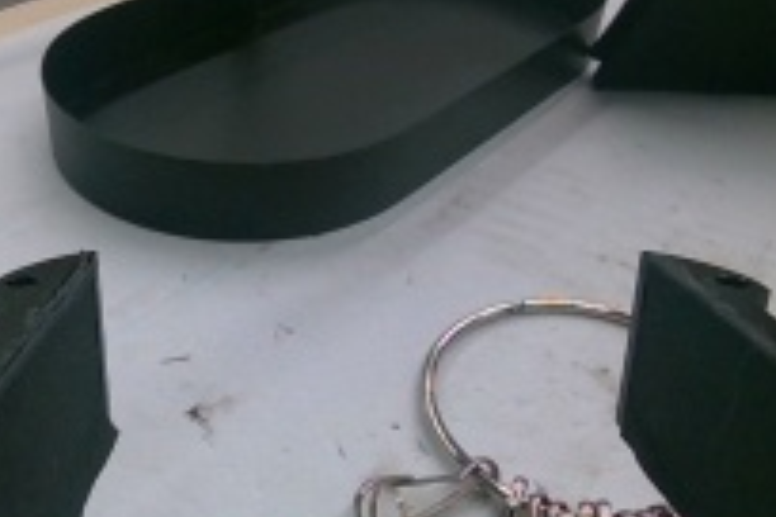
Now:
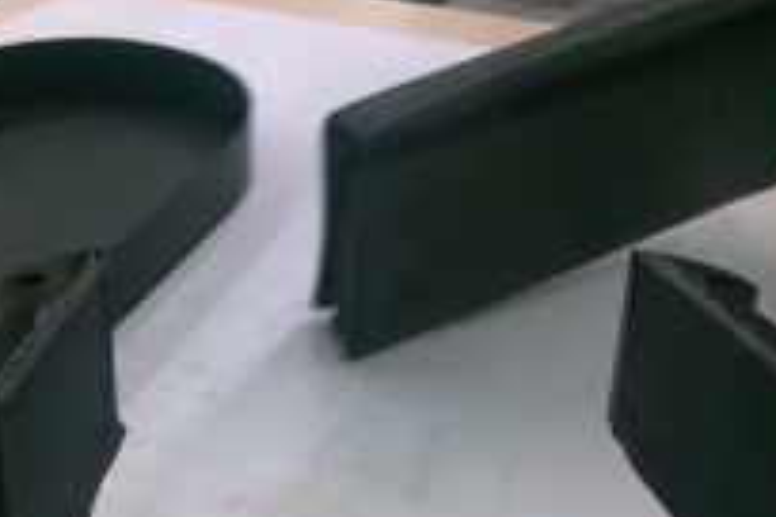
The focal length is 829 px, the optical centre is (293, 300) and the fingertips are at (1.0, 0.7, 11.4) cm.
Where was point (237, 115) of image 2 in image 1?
[581, 8]
